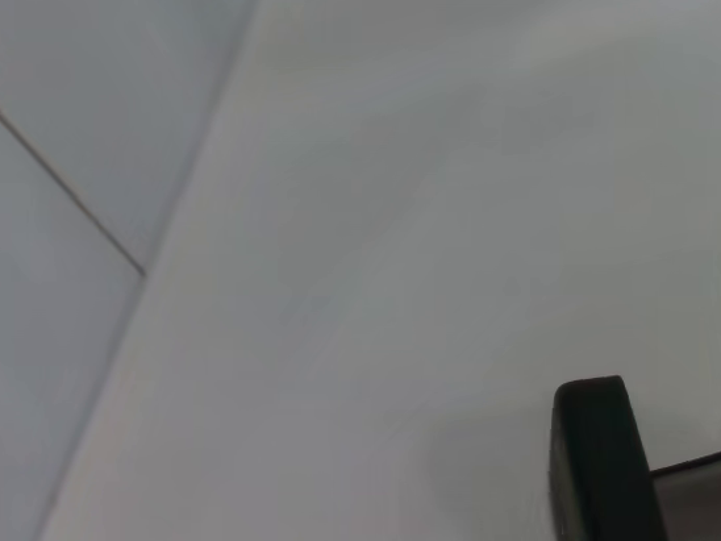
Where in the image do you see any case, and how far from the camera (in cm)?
No case in view, so I can't say.
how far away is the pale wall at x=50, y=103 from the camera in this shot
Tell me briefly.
That's 43.6 cm.
